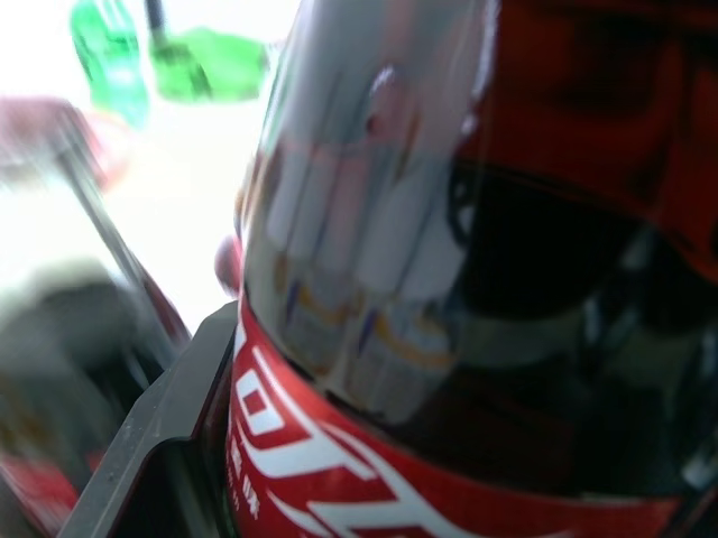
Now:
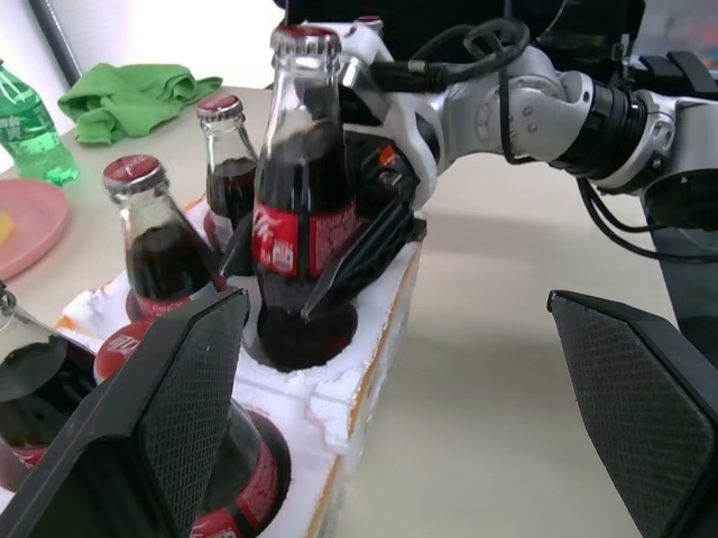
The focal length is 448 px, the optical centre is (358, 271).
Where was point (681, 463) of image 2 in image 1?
on the gripper
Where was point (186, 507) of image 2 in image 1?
on the gripper
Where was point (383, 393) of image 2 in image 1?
hidden
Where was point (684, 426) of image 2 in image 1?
on the gripper
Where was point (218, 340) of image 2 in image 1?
on the gripper
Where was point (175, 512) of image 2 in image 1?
on the gripper
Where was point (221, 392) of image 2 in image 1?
on the gripper
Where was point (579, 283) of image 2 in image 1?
out of view
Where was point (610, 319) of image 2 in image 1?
on the gripper
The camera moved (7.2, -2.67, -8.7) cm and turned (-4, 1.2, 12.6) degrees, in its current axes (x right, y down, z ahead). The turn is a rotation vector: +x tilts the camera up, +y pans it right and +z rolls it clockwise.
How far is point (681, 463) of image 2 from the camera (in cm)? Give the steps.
Match in image 1: it moves with the camera, so can't triangulate
Depth by eye: about 6.1 cm
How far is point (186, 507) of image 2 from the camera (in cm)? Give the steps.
Match in image 1: it moves with the camera, so can't triangulate
Depth by eye: about 6.9 cm
